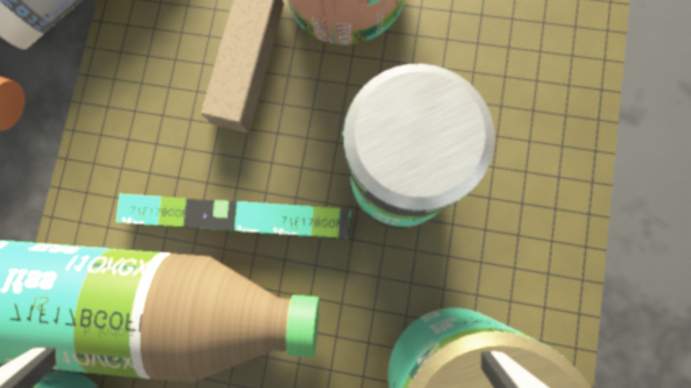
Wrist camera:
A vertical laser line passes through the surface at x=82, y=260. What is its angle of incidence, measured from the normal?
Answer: Around 54°
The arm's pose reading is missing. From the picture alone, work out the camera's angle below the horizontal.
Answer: Around 83°
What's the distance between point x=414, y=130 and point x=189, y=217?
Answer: Around 16.7 centimetres
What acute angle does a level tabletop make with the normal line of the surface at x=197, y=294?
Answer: Around 53°
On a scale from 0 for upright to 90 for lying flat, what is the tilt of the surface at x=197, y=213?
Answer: Around 90°
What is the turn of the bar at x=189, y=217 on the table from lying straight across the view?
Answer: Around 4°
